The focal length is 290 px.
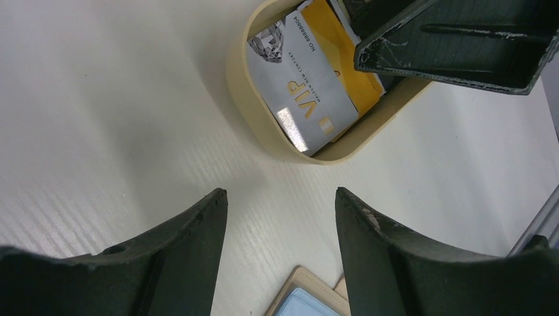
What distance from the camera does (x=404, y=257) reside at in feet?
0.211

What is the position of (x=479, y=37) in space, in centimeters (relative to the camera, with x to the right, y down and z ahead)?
(8.9, -5.6, 12.9)

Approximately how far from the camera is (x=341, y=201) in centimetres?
13.1

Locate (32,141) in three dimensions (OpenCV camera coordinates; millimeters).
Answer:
(-124, -9, 139)

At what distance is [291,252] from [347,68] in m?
0.139

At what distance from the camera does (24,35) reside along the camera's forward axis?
0.456ft

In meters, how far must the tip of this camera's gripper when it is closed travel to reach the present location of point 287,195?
0.055

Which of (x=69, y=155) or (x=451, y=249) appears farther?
(x=69, y=155)

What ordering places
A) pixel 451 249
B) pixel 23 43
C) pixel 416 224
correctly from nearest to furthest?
pixel 451 249 → pixel 23 43 → pixel 416 224

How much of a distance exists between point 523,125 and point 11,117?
0.490 metres

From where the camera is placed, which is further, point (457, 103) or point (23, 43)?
point (457, 103)

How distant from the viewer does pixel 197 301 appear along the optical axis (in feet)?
0.313

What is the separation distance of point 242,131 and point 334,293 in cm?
14.1

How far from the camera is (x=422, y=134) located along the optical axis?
0.270 m

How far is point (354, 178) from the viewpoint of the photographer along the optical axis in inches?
9.13

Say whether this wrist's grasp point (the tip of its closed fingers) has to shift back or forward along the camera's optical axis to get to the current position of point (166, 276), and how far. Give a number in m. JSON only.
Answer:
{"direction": "back", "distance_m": 0.078}

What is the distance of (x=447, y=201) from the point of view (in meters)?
0.286

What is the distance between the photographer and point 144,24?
163 millimetres

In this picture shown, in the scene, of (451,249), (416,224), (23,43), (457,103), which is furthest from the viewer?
(457,103)

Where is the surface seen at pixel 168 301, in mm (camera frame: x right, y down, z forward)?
(-29, 36, 72)

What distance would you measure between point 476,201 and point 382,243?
11.72 inches

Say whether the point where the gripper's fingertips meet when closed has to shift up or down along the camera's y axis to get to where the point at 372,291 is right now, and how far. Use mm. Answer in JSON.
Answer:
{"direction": "down", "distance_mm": 22}

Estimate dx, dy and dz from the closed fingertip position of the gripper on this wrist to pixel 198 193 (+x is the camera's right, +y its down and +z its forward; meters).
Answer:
(-0.051, 0.003, 0.026)

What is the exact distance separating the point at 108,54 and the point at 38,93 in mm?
39

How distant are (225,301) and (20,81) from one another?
16.4 centimetres

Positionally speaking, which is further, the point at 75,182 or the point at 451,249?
the point at 75,182

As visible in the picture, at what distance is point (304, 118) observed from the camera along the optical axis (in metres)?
0.193
